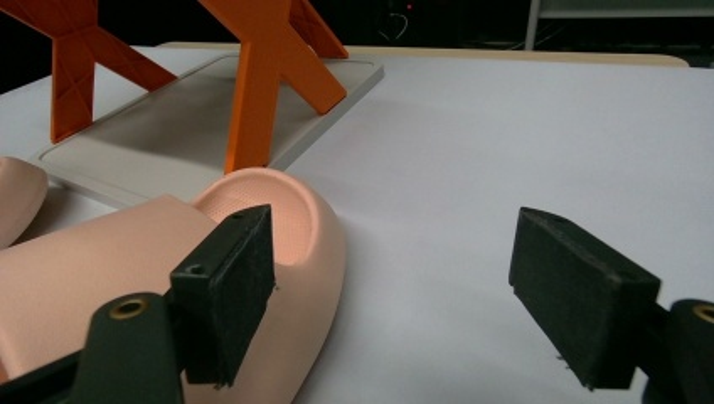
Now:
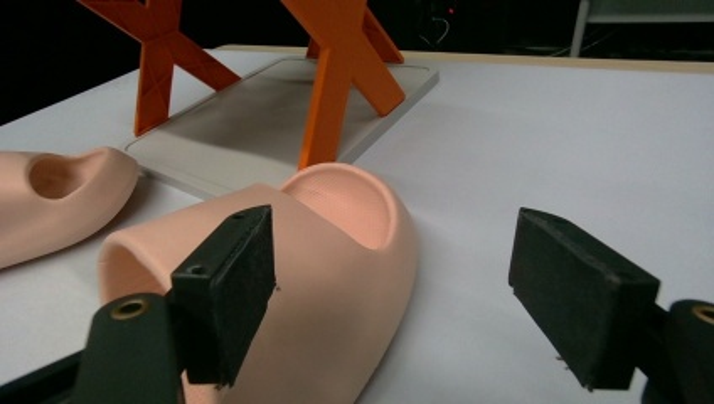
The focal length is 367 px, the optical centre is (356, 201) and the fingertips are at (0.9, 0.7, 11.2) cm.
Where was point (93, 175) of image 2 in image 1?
out of view
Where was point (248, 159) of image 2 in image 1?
[175, 165]
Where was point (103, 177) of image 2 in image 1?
[2, 191]
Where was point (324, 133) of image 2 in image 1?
[251, 135]
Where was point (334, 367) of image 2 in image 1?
out of view
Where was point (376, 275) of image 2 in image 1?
[293, 292]
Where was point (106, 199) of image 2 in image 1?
[10, 214]
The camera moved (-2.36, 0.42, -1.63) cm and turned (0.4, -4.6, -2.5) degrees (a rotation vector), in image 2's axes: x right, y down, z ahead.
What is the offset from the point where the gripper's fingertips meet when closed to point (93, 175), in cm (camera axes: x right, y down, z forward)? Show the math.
In image 1: out of view, so can't triangulate
Estimated depth ≈ 26.7 cm
Right of the camera ≈ -19.3 cm
Down from the camera ≈ -1.9 cm
From the fingertips = (right, down, depth) − fingertips = (-19.3, -1.9, 26.7) − (0.9, 0.7, 11.2) = (-20.2, -2.6, 15.5) cm
Would the fingertips close on that exact spot? no
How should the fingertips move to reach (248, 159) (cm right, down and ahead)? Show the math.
In image 1: (175, 165)
Lens distortion: small
Corrected for the turn = (175, 165) rotated by (-0.4, 4.6, 2.5) degrees = (212, 162)
Parallax in x = 212 − 248 = -36 px
Pixels from centre = 212 − 356 = -144 px
Depth = (focal length × move right − pixels from centre × move ahead) / parallax = (367 × (-2.36) − (-144) × (-1.63)) / (-36) = (-866.12 − 234.72) / (-36) = -1100.84 / (-36) = 30.6 cm
Right of the camera = (x − centre x) × depth / focal length = (248 − 356) × 30.6 / 367 = -9.0 cm
Down from the camera = (y − centre y) × depth / focal length = (159 − 201) × 30.6 / 367 = -3.5 cm
From the fingertips = (right, down, depth) − fingertips = (-9.0, -3.5, 30.6) − (0.9, 0.7, 11.2) = (-9.9, -4.2, 19.4) cm
Would the fingertips close on that exact spot? no
